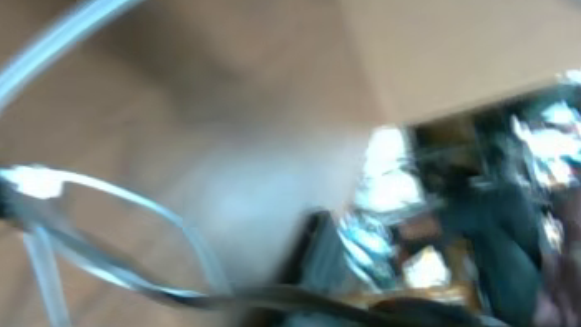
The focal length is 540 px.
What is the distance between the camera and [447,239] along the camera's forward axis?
1903mm

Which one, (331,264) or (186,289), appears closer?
(186,289)

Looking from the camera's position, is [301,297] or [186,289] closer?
[186,289]

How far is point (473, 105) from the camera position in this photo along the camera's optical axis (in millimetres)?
897

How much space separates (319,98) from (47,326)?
19.00 inches

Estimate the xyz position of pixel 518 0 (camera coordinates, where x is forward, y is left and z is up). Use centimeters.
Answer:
(80.5, -31.6, 22.5)

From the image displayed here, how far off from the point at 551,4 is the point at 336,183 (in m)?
0.404

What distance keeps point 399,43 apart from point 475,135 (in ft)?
8.630

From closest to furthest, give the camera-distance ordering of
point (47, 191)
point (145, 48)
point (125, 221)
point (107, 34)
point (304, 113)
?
point (47, 191) → point (125, 221) → point (107, 34) → point (145, 48) → point (304, 113)

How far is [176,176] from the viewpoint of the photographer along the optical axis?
0.415 meters

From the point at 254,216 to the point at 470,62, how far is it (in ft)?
1.686

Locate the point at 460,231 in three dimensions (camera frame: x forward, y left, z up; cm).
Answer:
(187.9, -57.2, -23.5)

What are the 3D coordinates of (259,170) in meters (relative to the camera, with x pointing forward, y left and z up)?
(0.530, 0.031, -0.007)

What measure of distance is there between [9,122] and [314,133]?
41.4cm

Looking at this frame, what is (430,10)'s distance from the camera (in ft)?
2.740

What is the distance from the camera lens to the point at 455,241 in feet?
6.208

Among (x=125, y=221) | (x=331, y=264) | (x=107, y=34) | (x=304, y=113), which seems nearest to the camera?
(x=125, y=221)

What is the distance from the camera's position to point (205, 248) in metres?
0.425

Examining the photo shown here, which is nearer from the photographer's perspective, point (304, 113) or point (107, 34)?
point (107, 34)

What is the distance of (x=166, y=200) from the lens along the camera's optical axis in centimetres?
39.9

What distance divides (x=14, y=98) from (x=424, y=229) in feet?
5.754

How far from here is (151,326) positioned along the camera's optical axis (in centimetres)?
35.5

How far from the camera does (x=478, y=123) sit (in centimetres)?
334.4
